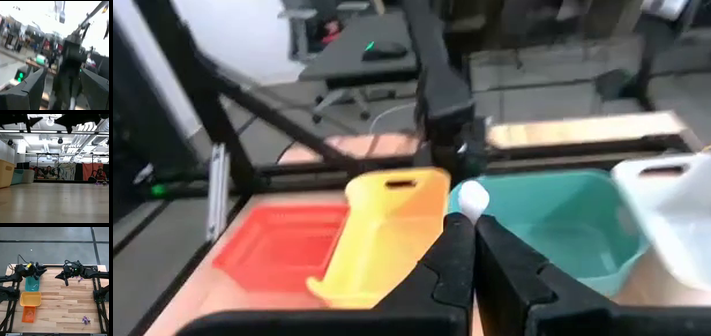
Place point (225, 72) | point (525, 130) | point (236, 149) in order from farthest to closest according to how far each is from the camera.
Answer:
1. point (525, 130)
2. point (236, 149)
3. point (225, 72)

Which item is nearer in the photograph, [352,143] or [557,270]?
[557,270]

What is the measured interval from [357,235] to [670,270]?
1.197 feet

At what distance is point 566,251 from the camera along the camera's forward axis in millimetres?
453

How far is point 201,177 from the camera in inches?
29.33

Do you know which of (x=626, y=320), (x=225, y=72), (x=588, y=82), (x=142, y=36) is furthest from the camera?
(x=588, y=82)

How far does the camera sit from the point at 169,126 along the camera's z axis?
2.398 metres

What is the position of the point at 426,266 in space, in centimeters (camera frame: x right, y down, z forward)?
(0.3, 1.9, 7.2)

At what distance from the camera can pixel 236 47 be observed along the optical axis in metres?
3.128

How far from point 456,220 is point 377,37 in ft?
3.725

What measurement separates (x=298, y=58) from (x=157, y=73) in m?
0.835

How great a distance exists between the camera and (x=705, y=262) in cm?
40.1

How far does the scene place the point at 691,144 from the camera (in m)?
0.547

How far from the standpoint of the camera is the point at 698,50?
2.728 meters

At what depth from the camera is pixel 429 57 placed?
522 millimetres

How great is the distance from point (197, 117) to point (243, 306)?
0.999 ft

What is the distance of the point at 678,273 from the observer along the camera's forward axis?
1.025 feet

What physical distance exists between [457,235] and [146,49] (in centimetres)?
287.7

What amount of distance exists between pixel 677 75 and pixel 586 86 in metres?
0.632

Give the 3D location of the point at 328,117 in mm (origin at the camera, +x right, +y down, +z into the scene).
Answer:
(-616, -371, 2849)

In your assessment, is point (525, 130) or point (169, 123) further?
point (169, 123)

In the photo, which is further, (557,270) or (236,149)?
(236,149)

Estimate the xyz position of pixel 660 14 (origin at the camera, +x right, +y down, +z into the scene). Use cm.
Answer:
(14.3, -8.8, 20.3)
